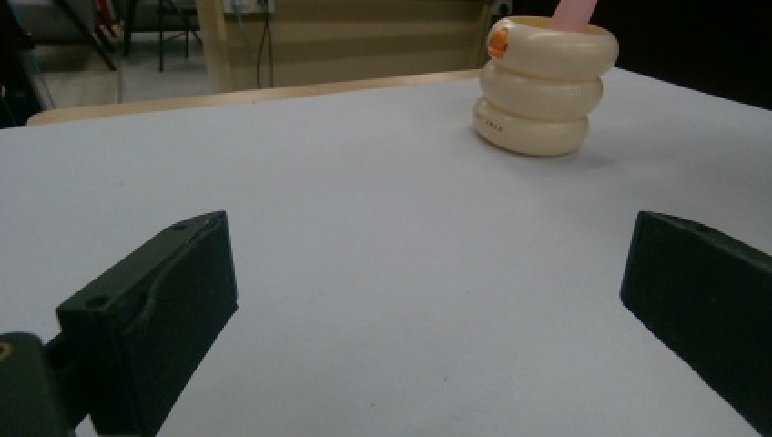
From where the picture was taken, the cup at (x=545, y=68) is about 295 millimeters away.
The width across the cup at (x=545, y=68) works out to 96 millimeters.
